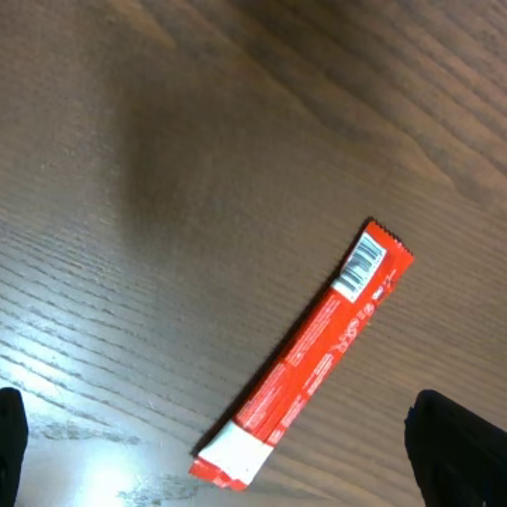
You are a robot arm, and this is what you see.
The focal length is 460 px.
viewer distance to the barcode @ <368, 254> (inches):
9.1
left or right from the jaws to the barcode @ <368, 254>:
right
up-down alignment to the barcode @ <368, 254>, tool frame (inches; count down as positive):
+1.2
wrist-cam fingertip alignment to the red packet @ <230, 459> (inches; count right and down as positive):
+0.4, +4.8
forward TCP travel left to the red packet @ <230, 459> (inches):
3.6
